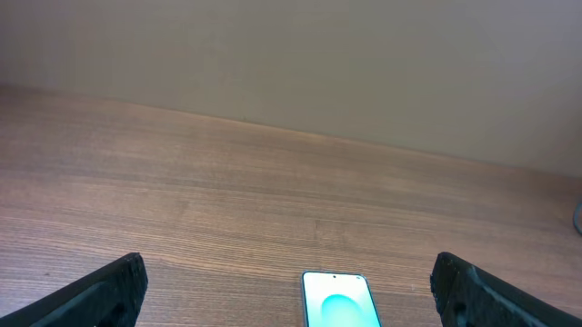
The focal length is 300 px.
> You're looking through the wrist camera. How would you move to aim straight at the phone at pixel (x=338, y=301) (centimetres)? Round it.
5 centimeters to the right / 17 centimeters down
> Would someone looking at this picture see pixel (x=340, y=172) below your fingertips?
no
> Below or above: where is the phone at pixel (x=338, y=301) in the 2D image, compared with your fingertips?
below
